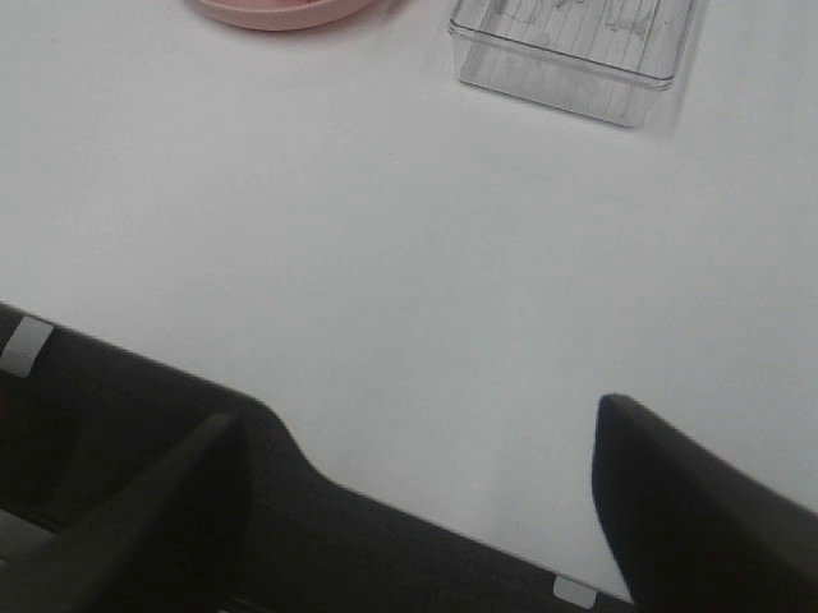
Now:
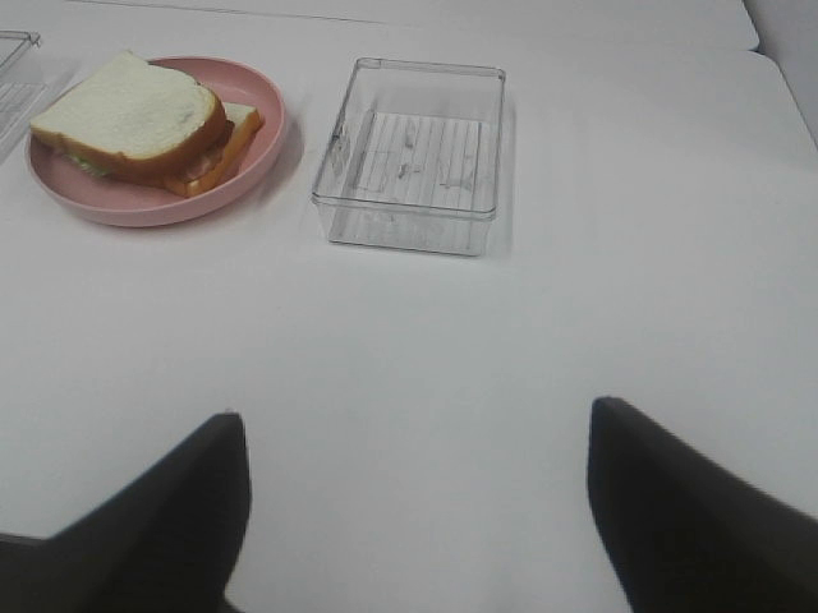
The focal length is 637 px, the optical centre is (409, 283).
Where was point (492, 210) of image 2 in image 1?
[669, 77]
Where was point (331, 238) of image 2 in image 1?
[462, 77]
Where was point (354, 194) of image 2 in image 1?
[498, 24]
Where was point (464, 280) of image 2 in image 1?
[609, 156]
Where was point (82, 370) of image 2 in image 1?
[183, 187]
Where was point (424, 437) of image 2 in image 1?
[525, 332]
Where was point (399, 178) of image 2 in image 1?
[556, 8]
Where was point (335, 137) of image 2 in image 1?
out of view
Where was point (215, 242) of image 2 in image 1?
[332, 60]
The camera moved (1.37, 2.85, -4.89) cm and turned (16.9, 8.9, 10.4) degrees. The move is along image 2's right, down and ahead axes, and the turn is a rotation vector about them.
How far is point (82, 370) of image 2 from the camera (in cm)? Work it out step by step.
Same point in image 1: (183, 187)
Lens distortion: small
With the camera's turn undone = (183, 187) rotated by (-16.9, -8.9, -10.4) degrees = (64, 431)
Shift in y = 431 - 370 = 61 px
Pixels from centre = 431 - 283 = 148 px
Depth = (focal length * move down - pixels from centre * move ahead) / shift = (637 * 2.85 - 148 * (-4.89)) / 61 = (1815.45 - (-723.72)) / 61 = 2539.17 / 61 = 41.6 cm
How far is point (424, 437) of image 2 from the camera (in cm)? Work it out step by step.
Same point in image 1: (525, 332)
Lens distortion: small
With the camera's turn undone = (525, 332) rotated by (-16.9, -8.9, -10.4) degrees = (454, 513)
Shift in y = 513 - 437 = 76 px
Pixels from centre = 513 - 283 = 230 px
Depth = (focal length * move down - pixels from centre * move ahead) / shift = (637 * 2.85 - 230 * (-4.89)) / 76 = (1815.45 - (-1124.7)) / 76 = 2940.15 / 76 = 38.7 cm
